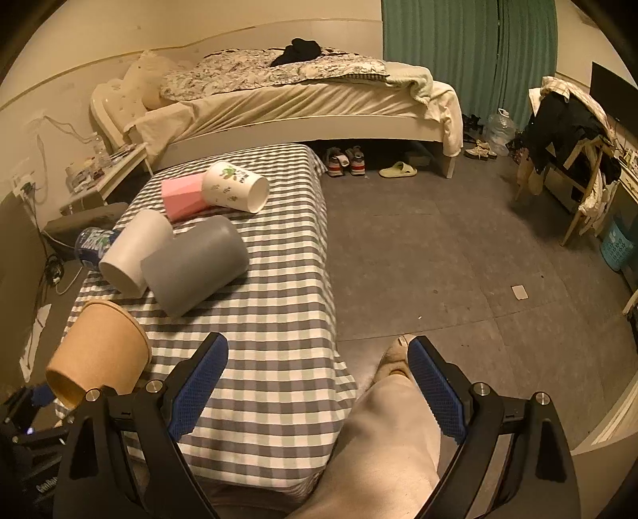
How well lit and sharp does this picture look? Evenly lit indoors and fairly sharp
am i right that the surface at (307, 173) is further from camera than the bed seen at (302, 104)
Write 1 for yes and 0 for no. 0
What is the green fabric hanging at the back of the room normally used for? It is a curtain, normally used to block light and give privacy.
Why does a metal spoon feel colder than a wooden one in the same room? Metal conducts heat away from your hand faster than wood does.
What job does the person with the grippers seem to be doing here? Probably handling or sorting paper cups
